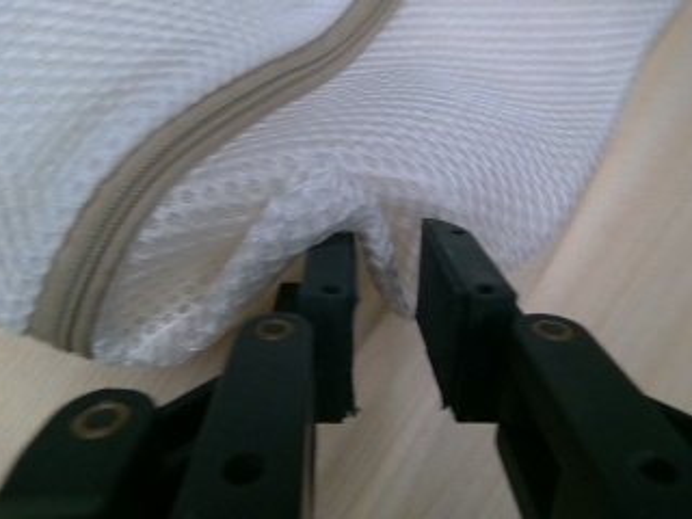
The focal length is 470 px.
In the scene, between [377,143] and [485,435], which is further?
[485,435]

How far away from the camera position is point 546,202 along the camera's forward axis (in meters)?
0.126

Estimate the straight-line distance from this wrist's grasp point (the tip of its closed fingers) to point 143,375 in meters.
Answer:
0.067

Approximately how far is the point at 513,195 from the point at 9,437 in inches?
5.75

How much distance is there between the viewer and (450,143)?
114 mm

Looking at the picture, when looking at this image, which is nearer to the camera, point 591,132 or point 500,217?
point 500,217

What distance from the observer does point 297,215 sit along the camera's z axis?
0.321ft

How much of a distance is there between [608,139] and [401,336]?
0.091 meters

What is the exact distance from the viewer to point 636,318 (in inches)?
5.50

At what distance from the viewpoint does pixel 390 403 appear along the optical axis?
13.1 cm

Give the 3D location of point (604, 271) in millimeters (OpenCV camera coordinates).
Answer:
(79, 4, 141)

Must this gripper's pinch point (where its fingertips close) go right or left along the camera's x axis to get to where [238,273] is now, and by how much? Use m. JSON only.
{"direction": "left", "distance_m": 0.035}

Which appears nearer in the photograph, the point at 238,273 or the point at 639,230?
the point at 238,273

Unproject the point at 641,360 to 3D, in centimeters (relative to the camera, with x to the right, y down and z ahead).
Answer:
(8.8, 3.0, 13.8)

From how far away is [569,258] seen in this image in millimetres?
141

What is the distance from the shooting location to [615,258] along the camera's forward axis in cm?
14.2

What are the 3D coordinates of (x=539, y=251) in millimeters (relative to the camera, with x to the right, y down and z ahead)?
(58, -2, 138)

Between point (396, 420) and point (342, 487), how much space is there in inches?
0.91

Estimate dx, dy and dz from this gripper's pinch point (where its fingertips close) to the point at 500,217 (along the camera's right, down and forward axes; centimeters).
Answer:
(2.8, -1.7, 0.8)

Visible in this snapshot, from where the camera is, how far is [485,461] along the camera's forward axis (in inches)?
5.15

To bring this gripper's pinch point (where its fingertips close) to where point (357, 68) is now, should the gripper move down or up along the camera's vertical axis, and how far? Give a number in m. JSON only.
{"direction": "up", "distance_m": 0.060}

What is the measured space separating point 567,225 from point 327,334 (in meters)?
0.099

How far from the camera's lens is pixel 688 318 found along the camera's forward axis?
14.1cm

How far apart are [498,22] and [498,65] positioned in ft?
0.043

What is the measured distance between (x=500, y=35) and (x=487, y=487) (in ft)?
0.437
